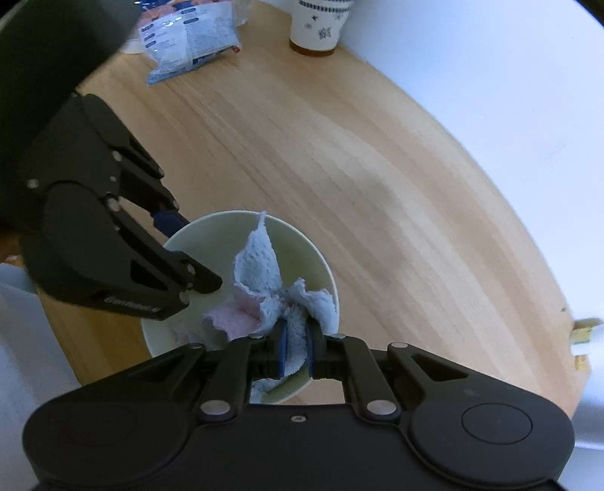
[request] How far is the point at (x=295, y=326) from where the picture was taken, in inches?
[reply] I'd estimate 4.7 in.
[request] How far is the point at (x=382, y=86) from where the picture was taken, in inches?
[reply] I'd estimate 10.7 in.
[request] How far is the point at (x=504, y=307) from where the picture was taken, in inches?
[reply] I'd estimate 8.8 in.
[request] How far is the point at (x=455, y=129) from where the picture was taken, in inches?
[reply] I'd estimate 10.6 in.
[request] How far is the point at (x=434, y=371) from where the picture was taken, in inches?
[reply] I'd estimate 2.9 in.
